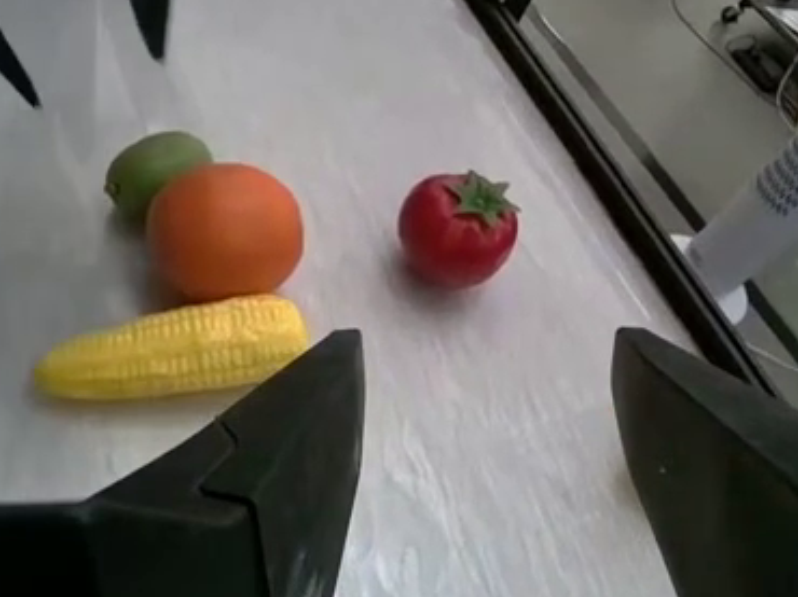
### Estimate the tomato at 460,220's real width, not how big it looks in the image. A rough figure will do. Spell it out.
Three inches

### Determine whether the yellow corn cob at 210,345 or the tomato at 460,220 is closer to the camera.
The yellow corn cob

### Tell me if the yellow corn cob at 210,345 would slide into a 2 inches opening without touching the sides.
Yes

